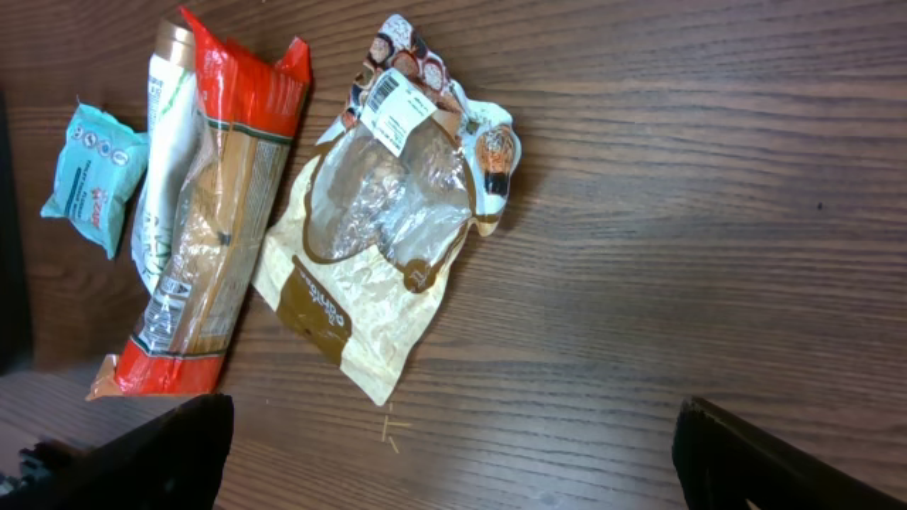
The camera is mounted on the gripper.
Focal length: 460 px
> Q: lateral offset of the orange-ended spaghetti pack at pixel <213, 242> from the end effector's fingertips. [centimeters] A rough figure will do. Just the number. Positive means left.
17
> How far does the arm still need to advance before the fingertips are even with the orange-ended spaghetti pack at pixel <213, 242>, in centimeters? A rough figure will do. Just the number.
23
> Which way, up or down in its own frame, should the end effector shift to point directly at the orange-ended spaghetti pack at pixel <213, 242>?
down
